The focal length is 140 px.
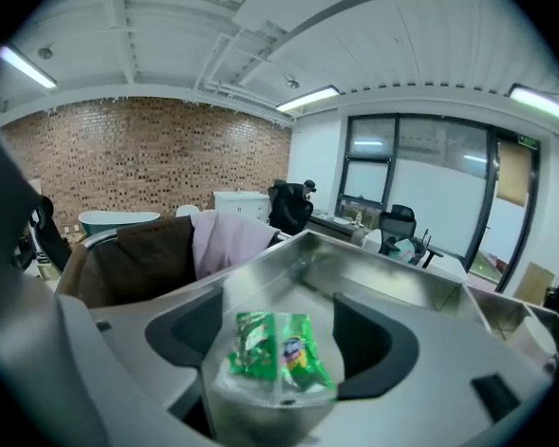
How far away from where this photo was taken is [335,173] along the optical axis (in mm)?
2512

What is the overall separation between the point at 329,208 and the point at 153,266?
110.95 inches

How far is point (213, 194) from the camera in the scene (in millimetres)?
2668

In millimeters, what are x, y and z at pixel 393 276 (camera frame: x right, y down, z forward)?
(209, 99, 216)

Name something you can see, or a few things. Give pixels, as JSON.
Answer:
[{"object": "green snack packet", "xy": [276, 350]}]

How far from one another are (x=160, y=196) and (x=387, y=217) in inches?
134.77

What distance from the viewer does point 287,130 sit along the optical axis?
9.971ft

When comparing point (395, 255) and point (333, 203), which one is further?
point (333, 203)

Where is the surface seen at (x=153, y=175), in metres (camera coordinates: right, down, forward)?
(-2.142, -0.813, 1.897)

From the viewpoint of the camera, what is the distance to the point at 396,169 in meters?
1.915

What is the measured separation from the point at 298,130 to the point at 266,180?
140.1 cm

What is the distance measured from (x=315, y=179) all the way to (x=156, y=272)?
291.3 centimetres

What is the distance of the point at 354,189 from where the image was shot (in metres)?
2.544

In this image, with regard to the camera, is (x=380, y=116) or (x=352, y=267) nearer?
(x=352, y=267)

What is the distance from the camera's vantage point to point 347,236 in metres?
1.530

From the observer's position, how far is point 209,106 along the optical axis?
1990 millimetres

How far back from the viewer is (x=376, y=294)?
23.1 centimetres

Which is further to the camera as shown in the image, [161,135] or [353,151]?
[353,151]
